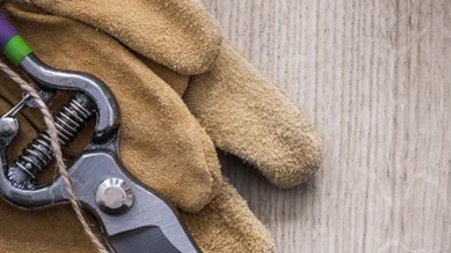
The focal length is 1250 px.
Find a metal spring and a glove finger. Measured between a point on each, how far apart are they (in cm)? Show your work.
Metal spring: pixel (64, 130), depth ≈ 42.7 cm
Glove finger: pixel (140, 103), depth ≈ 43.4 cm
Gap in the image plane ≈ 2.7 cm
Depth gap = 43.4 - 42.7 = 0.7 cm
Distance = √(gap in the image plane² + depth gap²) = √(2.7² + 0.7²) = 2.8 cm
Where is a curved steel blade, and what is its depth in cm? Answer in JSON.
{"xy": [164, 250], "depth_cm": 42.5}
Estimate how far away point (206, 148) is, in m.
0.432
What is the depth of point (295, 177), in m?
0.438
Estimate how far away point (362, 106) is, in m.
0.452
